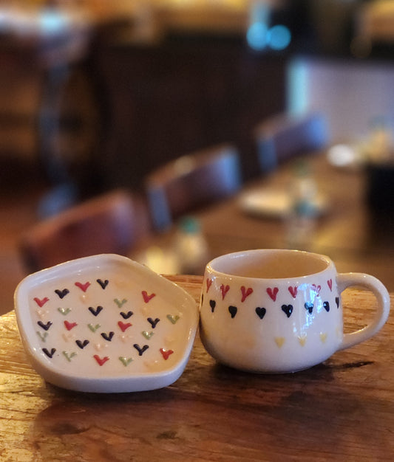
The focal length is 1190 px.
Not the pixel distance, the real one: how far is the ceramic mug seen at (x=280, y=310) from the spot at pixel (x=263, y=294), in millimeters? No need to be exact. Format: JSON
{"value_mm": 15}
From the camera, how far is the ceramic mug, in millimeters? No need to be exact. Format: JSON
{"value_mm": 764}
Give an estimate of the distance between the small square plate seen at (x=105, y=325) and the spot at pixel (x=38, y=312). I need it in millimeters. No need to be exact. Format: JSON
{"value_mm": 46}
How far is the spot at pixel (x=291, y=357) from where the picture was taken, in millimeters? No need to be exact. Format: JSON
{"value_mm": 767}
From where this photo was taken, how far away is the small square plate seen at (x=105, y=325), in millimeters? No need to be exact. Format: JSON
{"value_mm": 803}
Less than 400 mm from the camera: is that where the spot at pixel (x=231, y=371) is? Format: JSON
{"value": false}
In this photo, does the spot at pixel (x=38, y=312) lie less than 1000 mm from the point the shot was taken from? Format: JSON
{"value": true}
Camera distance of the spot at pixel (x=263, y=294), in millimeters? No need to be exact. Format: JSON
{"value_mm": 764}
